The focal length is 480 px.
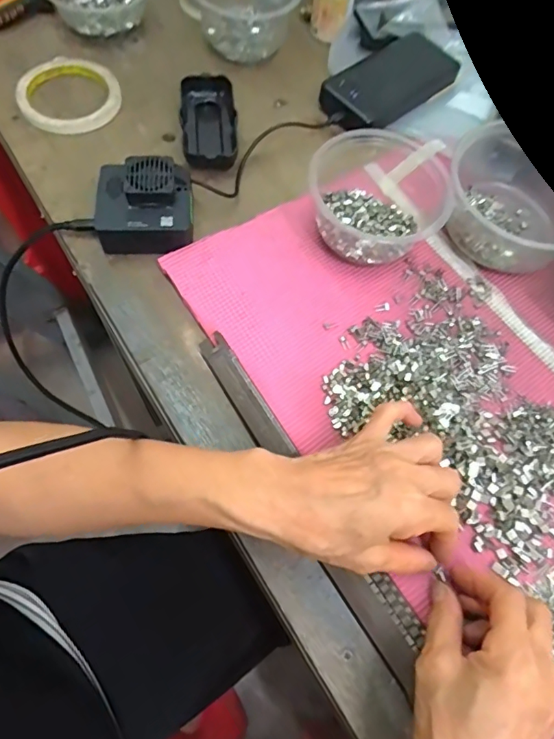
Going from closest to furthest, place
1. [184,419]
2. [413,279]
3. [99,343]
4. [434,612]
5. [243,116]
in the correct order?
[434,612] → [184,419] → [413,279] → [243,116] → [99,343]

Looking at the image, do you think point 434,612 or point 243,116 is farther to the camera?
point 243,116

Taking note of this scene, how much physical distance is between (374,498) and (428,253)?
253 millimetres

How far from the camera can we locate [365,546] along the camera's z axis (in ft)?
0.90

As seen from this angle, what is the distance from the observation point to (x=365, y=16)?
1.805ft

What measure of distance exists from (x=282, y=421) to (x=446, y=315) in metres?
0.17

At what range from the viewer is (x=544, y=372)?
15.46 inches

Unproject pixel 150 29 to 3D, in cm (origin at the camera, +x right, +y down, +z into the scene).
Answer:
(-13.9, -37.4, 52.6)

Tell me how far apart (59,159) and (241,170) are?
169mm

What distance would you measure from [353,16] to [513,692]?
0.64m

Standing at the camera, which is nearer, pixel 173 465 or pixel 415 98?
pixel 173 465

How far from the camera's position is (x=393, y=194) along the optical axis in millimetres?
456

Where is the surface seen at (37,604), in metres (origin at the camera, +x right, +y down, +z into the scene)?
(-0.212, 0.207, 0.422)

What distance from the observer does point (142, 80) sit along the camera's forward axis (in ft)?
1.63

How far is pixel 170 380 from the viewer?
0.37 m

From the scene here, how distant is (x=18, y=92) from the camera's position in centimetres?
45.2

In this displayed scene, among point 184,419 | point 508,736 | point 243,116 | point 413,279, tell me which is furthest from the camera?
point 243,116

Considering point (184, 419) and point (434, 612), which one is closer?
point (434, 612)

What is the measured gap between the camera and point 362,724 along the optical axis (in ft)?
0.96

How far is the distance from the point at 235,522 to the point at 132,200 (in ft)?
0.90

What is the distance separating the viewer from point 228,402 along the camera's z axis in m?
0.37

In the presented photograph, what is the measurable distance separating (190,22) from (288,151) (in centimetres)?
21.6

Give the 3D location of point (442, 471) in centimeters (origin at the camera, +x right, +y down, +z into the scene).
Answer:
(10.5, 6.5, 30.4)
